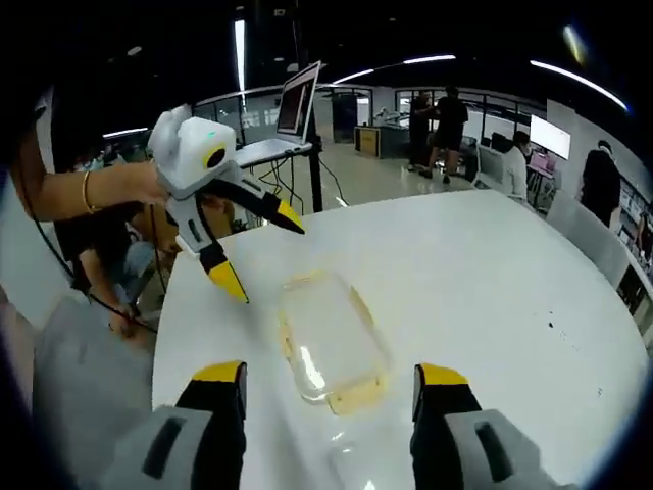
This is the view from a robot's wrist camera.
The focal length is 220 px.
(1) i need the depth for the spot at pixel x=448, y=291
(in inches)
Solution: That's 11.4 in.
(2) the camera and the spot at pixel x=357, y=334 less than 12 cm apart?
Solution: No
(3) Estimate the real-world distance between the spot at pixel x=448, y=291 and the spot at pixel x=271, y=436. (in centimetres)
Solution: Straight line: 30.1 cm.
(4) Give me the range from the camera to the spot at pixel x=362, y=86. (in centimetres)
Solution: 418.0 cm or so.
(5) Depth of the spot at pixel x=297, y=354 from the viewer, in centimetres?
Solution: It's about 22.6 cm away.
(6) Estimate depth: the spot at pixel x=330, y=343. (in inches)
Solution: Estimated at 9.3 in.
